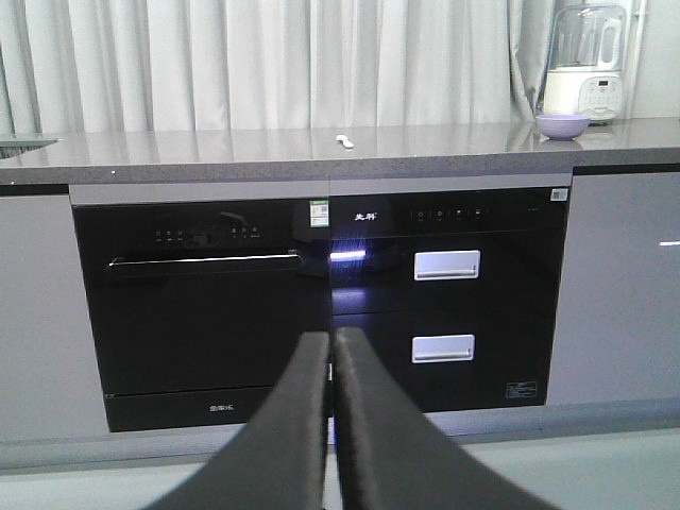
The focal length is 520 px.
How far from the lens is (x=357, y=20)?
166.5 cm

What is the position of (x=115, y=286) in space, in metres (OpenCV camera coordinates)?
(-0.494, 0.123, 1.244)

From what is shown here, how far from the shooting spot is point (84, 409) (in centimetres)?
134.7

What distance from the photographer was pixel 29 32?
1642 mm

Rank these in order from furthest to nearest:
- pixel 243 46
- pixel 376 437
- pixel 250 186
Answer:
pixel 243 46 > pixel 250 186 > pixel 376 437

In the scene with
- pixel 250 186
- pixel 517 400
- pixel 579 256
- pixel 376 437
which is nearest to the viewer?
pixel 376 437

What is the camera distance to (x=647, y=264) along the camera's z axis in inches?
52.90

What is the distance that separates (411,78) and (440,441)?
177.6 centimetres

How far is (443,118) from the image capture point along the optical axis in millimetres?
1791

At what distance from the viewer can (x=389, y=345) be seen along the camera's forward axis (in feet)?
4.47

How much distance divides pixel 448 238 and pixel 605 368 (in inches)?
23.12

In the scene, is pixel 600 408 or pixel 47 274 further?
pixel 600 408

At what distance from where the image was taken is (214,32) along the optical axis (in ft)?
5.47

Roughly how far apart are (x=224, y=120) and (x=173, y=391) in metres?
0.88

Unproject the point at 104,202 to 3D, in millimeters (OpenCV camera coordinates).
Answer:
(-492, -69, 1180)

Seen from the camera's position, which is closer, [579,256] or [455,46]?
[579,256]

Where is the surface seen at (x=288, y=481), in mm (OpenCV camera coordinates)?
(-5, 29, 63)

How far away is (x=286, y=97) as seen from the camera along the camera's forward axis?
172.6cm

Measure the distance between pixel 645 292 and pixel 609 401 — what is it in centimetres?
32.9

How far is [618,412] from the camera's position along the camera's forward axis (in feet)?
4.94

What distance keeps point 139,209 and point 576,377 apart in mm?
1192

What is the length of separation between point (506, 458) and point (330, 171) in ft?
3.01

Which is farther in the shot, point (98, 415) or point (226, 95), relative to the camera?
point (226, 95)
